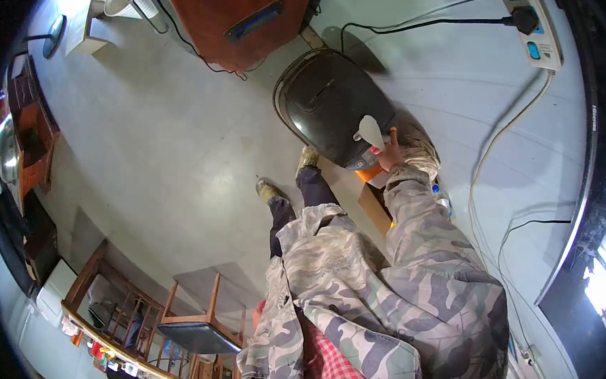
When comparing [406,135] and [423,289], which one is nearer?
[423,289]

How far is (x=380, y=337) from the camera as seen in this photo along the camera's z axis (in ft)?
0.514

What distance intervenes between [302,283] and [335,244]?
0.133 metres

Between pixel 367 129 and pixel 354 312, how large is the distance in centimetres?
46.0

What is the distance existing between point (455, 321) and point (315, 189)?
73.8cm

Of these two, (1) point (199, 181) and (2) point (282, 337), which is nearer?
(2) point (282, 337)

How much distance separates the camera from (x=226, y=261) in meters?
1.203

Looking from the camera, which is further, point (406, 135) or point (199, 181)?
point (199, 181)

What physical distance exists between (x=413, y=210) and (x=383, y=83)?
1.707 feet

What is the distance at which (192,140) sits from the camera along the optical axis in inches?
37.95

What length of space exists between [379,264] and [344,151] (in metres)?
0.322

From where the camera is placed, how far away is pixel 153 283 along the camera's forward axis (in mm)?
1269

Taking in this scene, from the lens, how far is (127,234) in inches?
46.56

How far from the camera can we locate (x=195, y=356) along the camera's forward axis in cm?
111.0

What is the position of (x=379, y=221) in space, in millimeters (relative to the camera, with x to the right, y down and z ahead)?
(315, 131, 856)

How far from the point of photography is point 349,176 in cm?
120.0

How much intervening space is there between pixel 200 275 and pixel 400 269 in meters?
1.618

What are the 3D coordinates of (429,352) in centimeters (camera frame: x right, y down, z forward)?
(11.3, 14.8, 13.0)

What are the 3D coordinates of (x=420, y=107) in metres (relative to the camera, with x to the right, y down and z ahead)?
(0.353, -0.254, 0.557)

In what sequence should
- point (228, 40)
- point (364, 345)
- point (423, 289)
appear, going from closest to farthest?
point (364, 345)
point (423, 289)
point (228, 40)

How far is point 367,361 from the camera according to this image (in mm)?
143

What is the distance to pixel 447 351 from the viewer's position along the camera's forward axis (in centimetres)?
12.1

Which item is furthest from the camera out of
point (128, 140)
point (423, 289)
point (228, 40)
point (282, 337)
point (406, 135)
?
point (128, 140)
